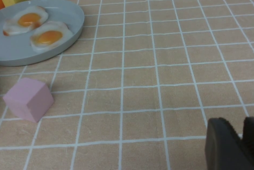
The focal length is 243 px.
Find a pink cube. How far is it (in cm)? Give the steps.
Location: (28, 99)
Edges: (15, 114), (44, 82)
Apparent size = sqrt((44 - 15)^2 + (114 - 82)^2) = 43 px
Real size ≈ 5.1 cm
Distance from the camera = focal length * real size / apparent size = 243 * 5.1 / 43 = 28.8 cm
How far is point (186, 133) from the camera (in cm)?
26.2
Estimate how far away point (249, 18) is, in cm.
41.5
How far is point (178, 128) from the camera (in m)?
0.27
